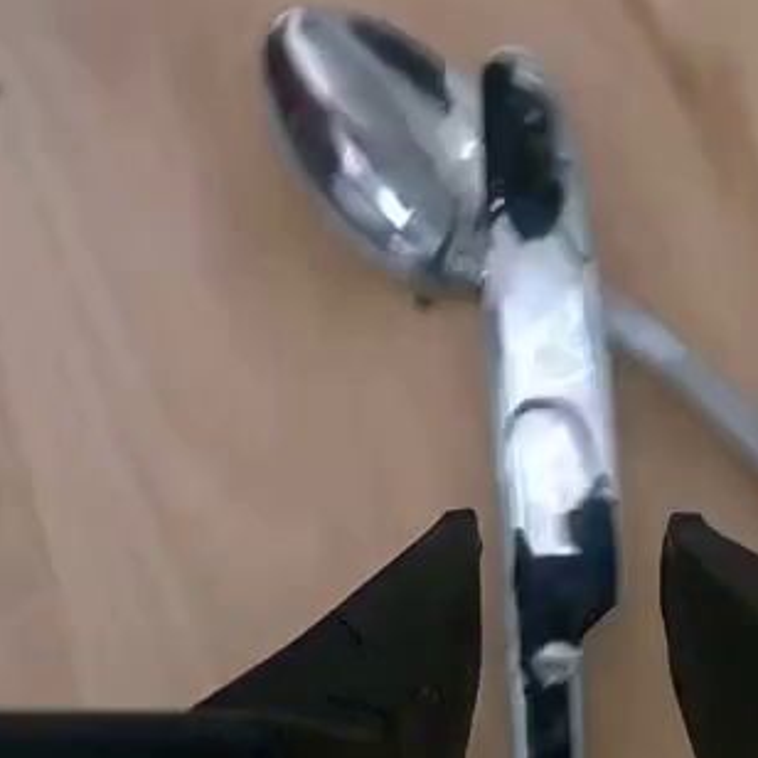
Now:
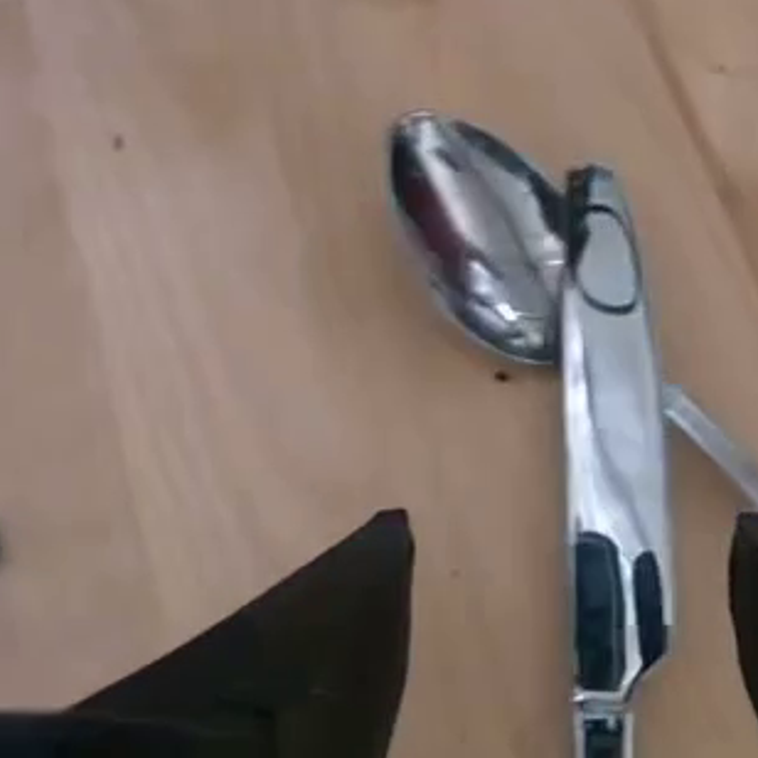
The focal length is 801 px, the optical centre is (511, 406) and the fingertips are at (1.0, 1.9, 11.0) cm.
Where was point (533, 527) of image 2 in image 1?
[460, 467]
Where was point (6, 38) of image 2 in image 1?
out of view
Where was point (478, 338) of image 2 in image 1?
[390, 263]
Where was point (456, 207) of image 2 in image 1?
[343, 111]
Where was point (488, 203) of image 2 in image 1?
[382, 103]
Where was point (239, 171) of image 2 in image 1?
[129, 107]
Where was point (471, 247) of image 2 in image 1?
[367, 157]
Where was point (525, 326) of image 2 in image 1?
[442, 245]
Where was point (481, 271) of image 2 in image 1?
[382, 184]
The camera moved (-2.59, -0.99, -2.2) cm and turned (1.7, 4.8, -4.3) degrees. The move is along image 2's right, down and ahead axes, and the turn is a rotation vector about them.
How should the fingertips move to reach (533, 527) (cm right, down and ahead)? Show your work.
Match in image 1: (460, 467)
Lens distortion: small
Corrected for the turn = (460, 467) rotated by (-1.7, -4.8, 4.3) degrees = (387, 485)
Shift in x = 387 − 533 = -146 px
Pixels from centre = 387 − 511 = -124 px
Depth = (focal length × move right − pixels from centre × move ahead) ÷ shift = (801 × (-2.59) − (-124) × (-2.2)) ÷ (-146) = (-2074.59 − 272.8) ÷ (-146) = -2347.39 ÷ (-146) = 16.1 cm
Right of the camera = (x − centre x) × depth ÷ focal length = (533 − 511) × 16.1 ÷ 801 = 0.4 cm
Down from the camera = (y − centre y) × depth ÷ focal length = (527 − 406) × 16.1 ÷ 801 = 2.4 cm
From the fingertips = (right, down, depth) − fingertips = (0.4, 2.4, 16.1) − (1.0, 1.9, 11.0) = (-0.6, 0.5, 5.1) cm
If I closed now, would that point be between the fingertips? no
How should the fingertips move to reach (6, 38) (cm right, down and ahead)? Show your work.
Match in image 1: out of view, so can't triangulate
Depth by eye ≈ 18.2 cm
Right of the camera ≈ -11.7 cm
Down from the camera ≈ -8.5 cm
From the fingertips = (right, down, depth) − fingertips = (-11.7, -8.5, 18.2) − (1.0, 1.9, 11.0) = (-12.7, -10.4, 7.2) cm
If I closed now, would that point be between the fingertips? no
